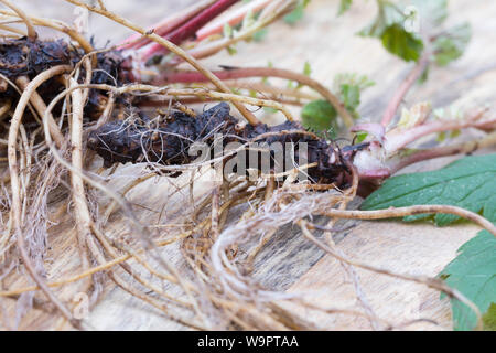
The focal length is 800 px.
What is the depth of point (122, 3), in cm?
28.1
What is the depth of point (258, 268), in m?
0.16
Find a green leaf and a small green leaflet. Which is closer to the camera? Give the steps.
Green leaf: at (351, 91), depth ≈ 20.6 cm
Small green leaflet: at (451, 44), depth ≈ 23.1 cm
Compare the depths: 20.6 < 23.1
Closer to the camera: green leaf
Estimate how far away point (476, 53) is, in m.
0.25
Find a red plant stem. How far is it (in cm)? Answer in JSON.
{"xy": [405, 89], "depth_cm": 20.1}
